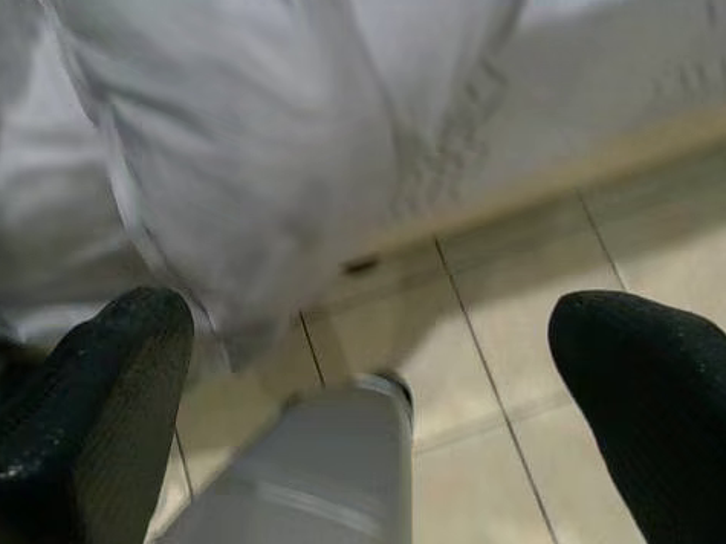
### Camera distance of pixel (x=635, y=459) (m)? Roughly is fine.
0.08 metres

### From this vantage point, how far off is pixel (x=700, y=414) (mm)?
69 millimetres

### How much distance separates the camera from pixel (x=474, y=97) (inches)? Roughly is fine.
14 inches

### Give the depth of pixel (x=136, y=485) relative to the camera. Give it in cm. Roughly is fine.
8 centimetres

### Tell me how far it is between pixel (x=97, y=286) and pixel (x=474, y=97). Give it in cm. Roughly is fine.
25 centimetres

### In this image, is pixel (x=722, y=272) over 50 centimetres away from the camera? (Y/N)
Y

